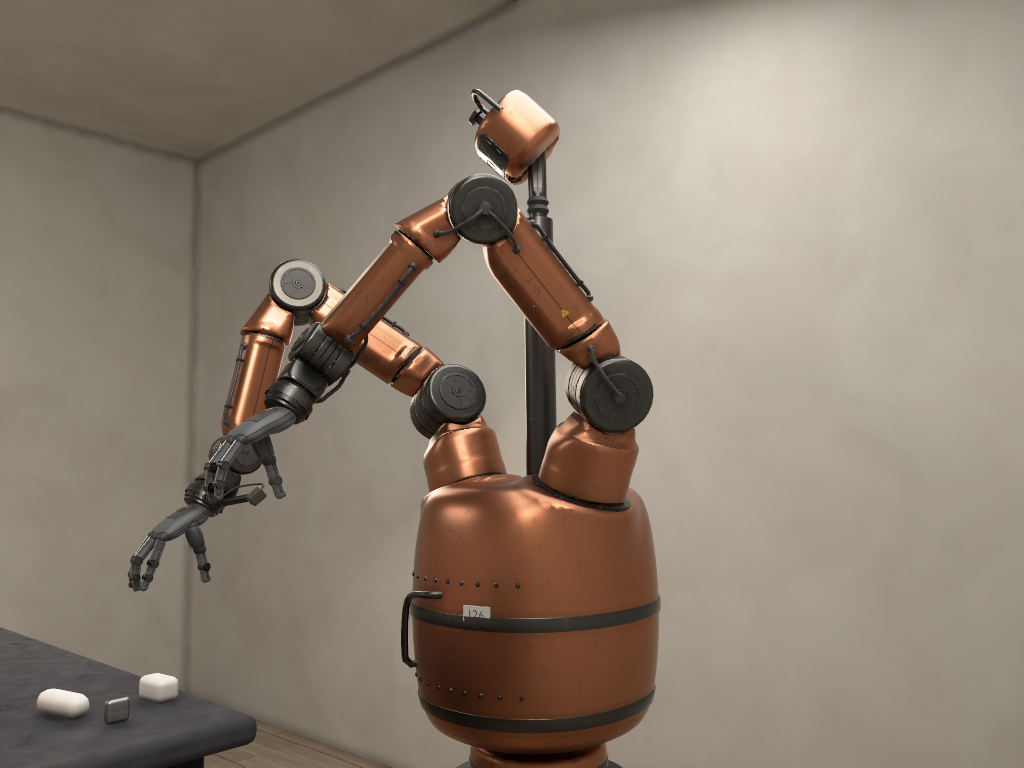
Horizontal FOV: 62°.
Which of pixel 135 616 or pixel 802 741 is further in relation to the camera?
pixel 135 616

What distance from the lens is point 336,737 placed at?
3211 mm

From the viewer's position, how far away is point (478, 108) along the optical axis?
4.824 ft

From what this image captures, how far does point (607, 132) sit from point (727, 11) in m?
0.46

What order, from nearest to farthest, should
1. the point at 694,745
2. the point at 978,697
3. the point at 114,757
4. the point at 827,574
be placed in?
the point at 114,757 < the point at 978,697 < the point at 827,574 < the point at 694,745

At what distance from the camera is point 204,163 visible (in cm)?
420.7

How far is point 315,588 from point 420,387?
84.69 inches

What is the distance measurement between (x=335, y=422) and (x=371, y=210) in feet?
2.76

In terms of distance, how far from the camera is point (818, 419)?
2.04 metres

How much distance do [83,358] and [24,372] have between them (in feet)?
0.82

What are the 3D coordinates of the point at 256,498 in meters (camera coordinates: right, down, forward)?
(-0.391, 0.175, 1.293)

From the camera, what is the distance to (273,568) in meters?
3.57

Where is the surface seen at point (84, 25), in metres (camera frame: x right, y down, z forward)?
(-1.487, -1.247, 2.937)

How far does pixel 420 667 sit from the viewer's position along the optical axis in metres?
1.28

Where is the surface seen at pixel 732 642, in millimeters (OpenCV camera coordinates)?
(562, 658, 2151)

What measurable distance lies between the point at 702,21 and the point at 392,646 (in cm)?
227.2

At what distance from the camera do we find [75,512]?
12.140 feet

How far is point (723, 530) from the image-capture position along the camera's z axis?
2.19 metres

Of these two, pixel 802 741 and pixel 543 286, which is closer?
pixel 543 286

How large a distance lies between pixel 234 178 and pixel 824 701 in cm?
334.6

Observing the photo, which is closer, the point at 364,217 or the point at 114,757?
the point at 114,757

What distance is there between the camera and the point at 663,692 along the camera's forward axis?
2276mm

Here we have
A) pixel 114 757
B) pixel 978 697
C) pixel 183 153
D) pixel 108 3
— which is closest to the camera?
pixel 114 757
